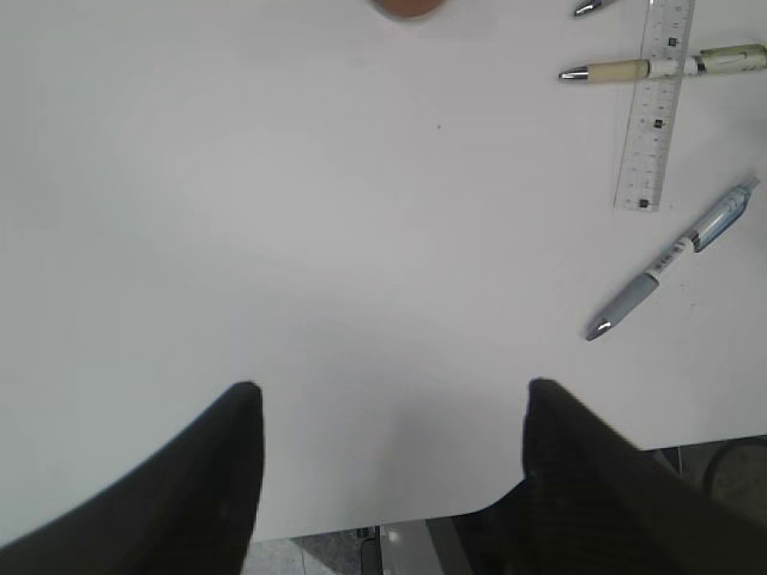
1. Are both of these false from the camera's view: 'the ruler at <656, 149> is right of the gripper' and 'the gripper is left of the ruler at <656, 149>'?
no
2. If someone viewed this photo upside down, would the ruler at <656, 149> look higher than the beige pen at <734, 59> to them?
yes
